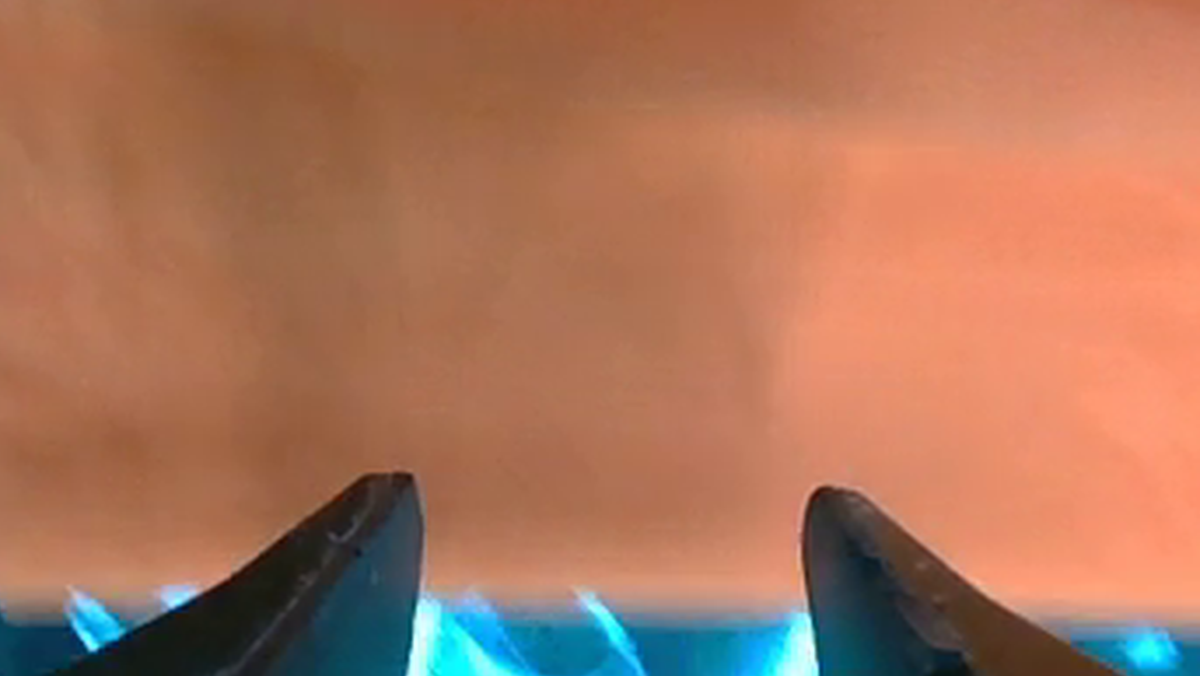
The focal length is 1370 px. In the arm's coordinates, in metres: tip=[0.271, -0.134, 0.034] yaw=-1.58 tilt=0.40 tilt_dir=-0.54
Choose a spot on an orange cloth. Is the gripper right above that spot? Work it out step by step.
Orange cloth: pixel (641, 15)
Going straight down, the gripper lands at: (575, 412)
Offset right in the picture ≈ 0.007 m
Offset up in the picture ≈ 0.049 m
Picture right, in the arm's axes = (cos(yaw), sin(yaw)) = (cos(-1.58), sin(-1.58)) = (-0.009, -1.000)
Picture up, in the arm's axes = (-sin(yaw), cos(yaw)) = (1.000, -0.009)
Move = offset right * picture right + offset up * picture up = 0.007 * (-0.009, -1.000) + 0.049 * (1.000, -0.009) = (0.049, -0.007) m
Target = tip + move = (0.271, -0.134) + (0.049, -0.007) = (0.320, -0.141) m
Distance to move = sqrt(0.049^2 + (-0.007)^2) = 0.049 m
Lined up (within 0.02 m)? 0.049 >= 0.02, so no
